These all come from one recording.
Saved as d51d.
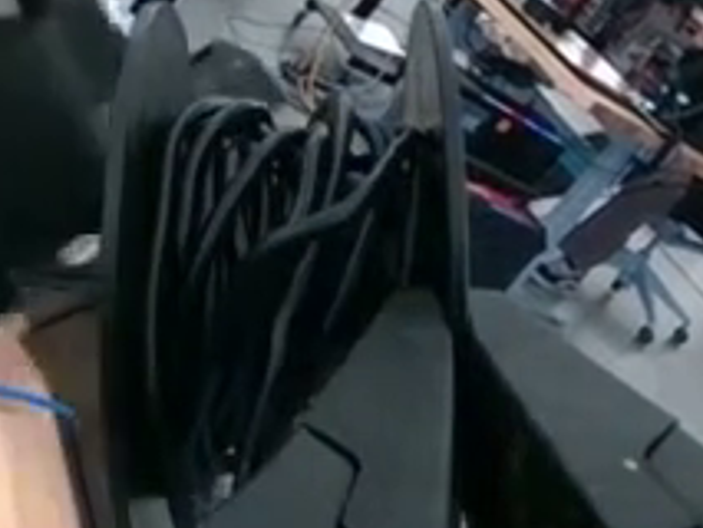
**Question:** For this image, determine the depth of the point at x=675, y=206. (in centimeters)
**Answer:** ~350 cm

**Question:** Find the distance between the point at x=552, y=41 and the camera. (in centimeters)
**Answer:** ~318 cm

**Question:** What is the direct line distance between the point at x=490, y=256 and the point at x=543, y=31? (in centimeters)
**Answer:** ~75 cm

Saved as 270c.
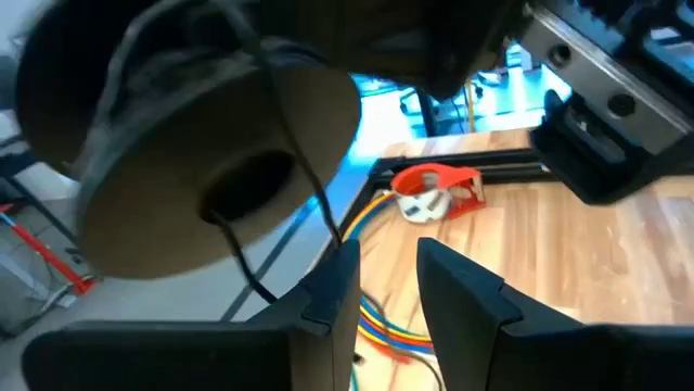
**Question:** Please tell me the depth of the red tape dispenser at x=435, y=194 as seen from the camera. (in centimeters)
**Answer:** ~51 cm

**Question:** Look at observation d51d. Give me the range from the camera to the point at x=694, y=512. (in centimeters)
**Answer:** ~6 cm

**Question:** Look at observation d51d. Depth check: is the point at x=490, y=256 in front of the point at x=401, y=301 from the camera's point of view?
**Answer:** No

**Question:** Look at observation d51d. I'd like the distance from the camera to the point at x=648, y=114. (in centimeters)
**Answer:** ~325 cm

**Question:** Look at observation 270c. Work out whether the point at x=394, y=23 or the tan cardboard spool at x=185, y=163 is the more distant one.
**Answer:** The point at x=394, y=23

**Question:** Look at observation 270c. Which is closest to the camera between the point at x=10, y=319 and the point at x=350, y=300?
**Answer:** The point at x=350, y=300

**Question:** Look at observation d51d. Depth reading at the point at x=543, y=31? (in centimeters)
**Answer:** ~321 cm

